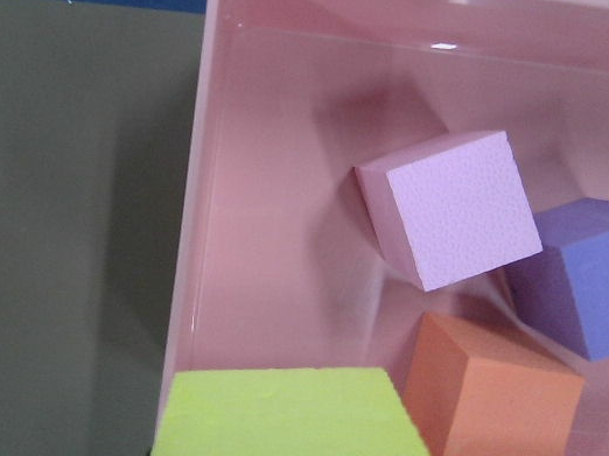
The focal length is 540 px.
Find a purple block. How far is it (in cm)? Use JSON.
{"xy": [564, 287], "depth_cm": 27.0}
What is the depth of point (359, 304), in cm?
32.5
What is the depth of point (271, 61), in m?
0.311
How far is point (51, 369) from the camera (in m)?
0.322
